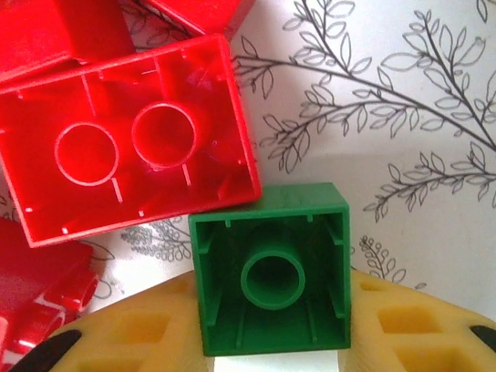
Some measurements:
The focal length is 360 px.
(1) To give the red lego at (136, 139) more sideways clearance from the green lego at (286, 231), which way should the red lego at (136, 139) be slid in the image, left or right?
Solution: left
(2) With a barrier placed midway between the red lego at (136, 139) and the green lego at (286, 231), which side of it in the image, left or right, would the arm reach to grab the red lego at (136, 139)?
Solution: left
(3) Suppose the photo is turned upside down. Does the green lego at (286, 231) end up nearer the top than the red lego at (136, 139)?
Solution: yes
